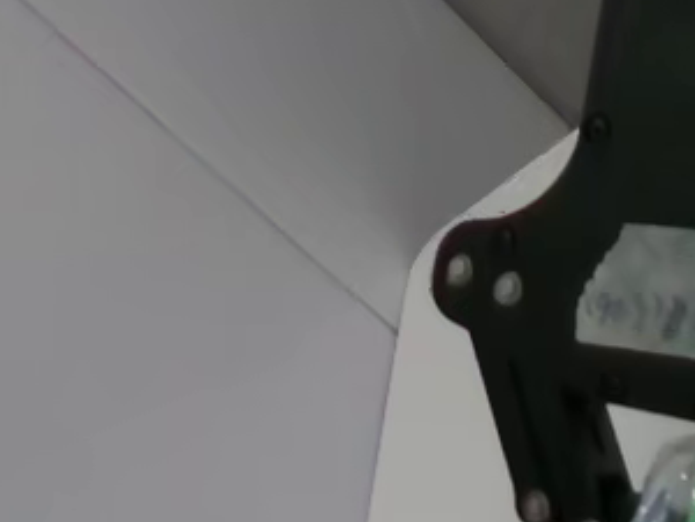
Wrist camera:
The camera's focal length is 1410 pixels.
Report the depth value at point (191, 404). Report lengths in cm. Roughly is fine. approx. 50 cm
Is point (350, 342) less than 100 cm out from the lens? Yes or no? yes
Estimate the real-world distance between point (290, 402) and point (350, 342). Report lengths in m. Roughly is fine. approx. 0.04 m
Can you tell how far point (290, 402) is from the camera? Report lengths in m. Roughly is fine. approx. 0.53 m
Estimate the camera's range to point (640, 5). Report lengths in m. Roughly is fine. approx. 0.15 m
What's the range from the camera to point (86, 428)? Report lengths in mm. approx. 469 mm
